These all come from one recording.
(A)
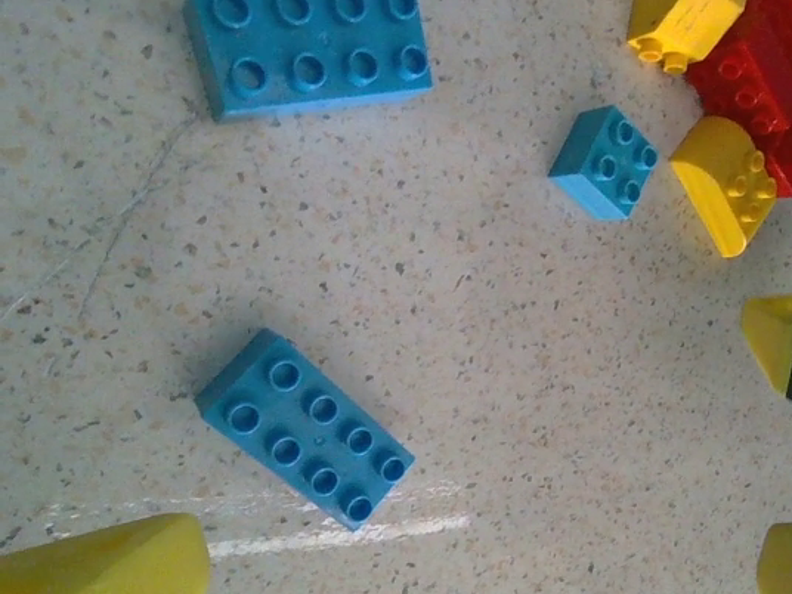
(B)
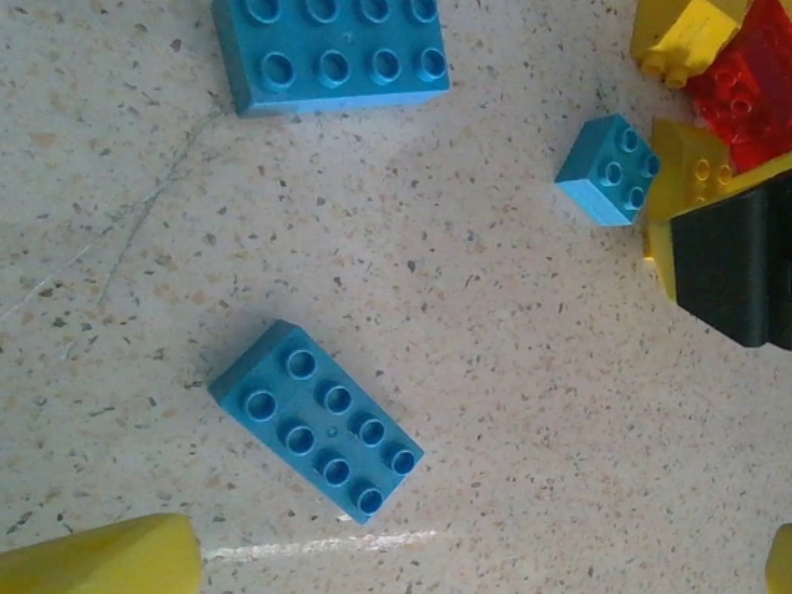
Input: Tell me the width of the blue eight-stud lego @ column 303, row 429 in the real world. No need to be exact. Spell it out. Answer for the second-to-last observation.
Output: Three centimetres.
